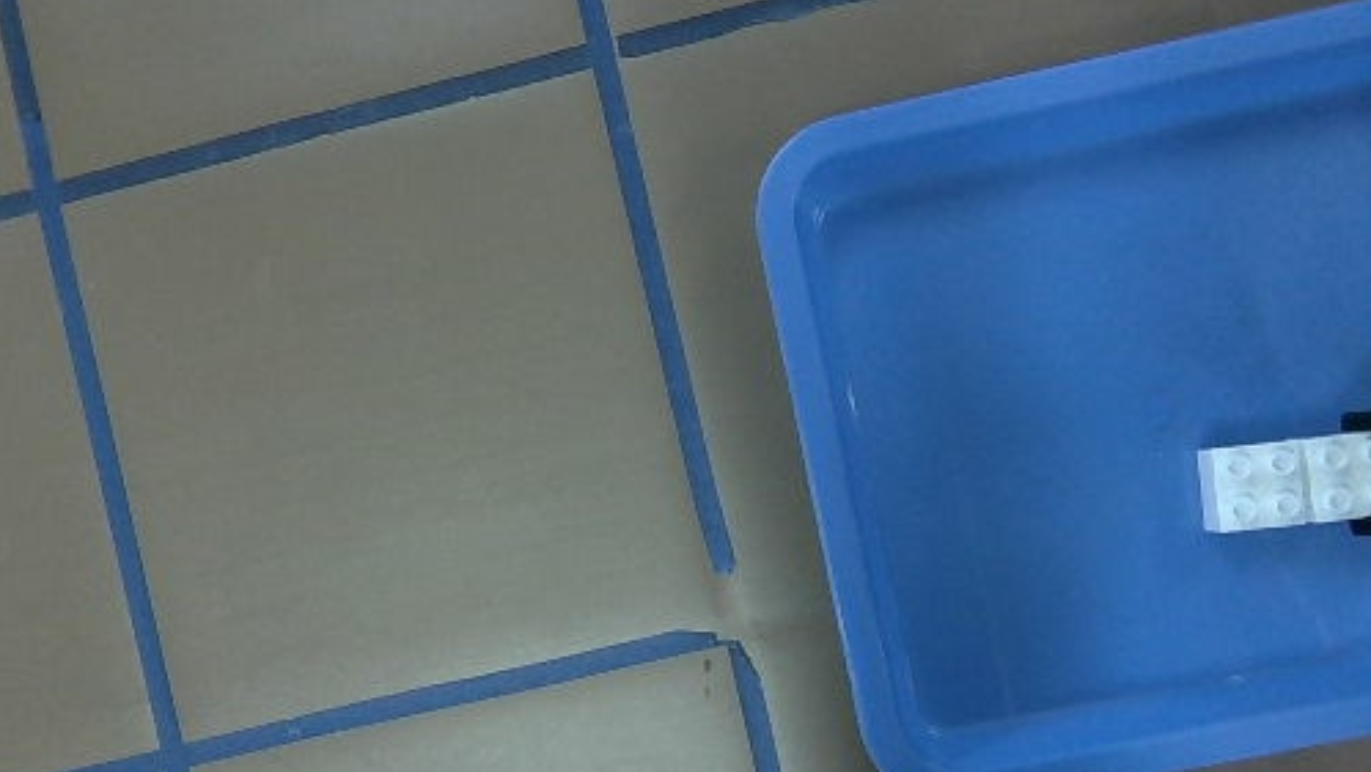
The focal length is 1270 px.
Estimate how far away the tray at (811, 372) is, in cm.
47.6
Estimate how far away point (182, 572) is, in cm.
53.0
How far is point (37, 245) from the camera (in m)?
0.53
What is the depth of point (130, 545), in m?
0.53
